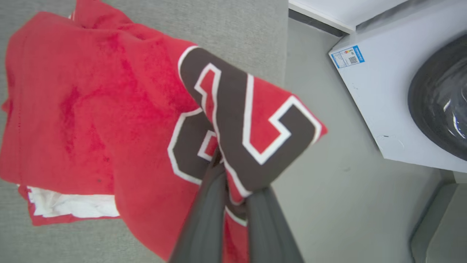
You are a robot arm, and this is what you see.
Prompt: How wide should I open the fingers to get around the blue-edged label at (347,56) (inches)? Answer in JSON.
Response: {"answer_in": 2.9}

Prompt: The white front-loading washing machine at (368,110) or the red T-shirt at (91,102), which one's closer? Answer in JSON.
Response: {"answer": "red T-shirt"}

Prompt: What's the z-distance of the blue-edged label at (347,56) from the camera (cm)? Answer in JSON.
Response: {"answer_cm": 70.8}

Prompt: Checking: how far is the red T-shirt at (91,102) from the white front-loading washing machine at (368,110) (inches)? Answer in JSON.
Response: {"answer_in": 38.9}

